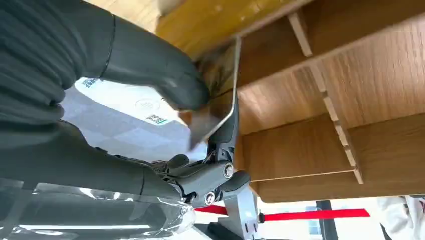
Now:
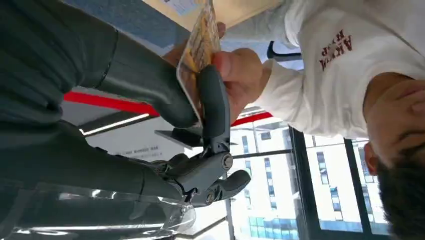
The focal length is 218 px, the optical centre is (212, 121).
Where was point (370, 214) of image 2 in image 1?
out of view
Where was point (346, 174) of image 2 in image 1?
out of view
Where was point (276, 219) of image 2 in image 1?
out of view
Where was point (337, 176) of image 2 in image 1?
out of view
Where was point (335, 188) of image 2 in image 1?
out of view
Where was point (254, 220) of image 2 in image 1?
out of view
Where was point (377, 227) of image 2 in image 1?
out of view
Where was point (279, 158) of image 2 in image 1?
out of view
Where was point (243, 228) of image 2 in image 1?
out of view
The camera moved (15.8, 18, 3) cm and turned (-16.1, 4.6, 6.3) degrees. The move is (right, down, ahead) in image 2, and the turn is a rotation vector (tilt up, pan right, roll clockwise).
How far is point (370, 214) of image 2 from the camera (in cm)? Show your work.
Same point in image 1: out of view, so can't triangulate
Depth by eye ~ 263.2 cm
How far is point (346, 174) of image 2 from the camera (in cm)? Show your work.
Same point in image 1: out of view, so can't triangulate
Depth by eye ~ 283.8 cm
